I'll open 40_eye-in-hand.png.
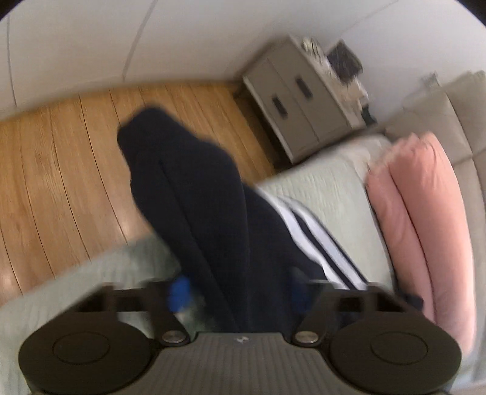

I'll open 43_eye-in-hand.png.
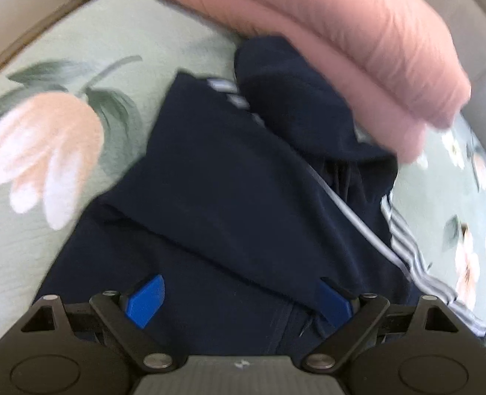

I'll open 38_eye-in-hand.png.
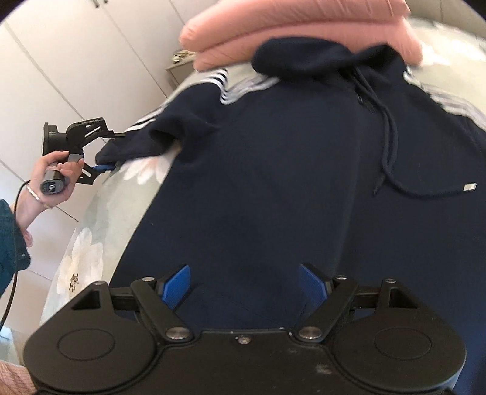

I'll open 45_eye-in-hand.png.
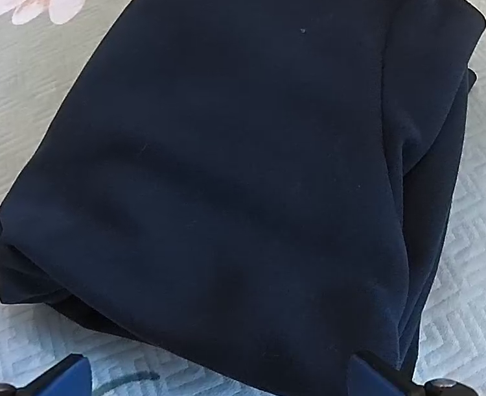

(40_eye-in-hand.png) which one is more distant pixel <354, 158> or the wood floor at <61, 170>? The wood floor at <61, 170>
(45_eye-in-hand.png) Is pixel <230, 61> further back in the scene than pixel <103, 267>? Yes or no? Yes
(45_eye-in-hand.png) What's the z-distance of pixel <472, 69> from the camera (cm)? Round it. ~32 cm
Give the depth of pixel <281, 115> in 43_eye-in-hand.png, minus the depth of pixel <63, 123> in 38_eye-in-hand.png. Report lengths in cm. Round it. -40 cm
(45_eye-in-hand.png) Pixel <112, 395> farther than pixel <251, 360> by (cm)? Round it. ~3 cm
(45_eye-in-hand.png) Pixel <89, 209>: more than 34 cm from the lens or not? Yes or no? No
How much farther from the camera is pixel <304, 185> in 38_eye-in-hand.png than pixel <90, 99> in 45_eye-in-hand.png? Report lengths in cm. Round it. 5 cm
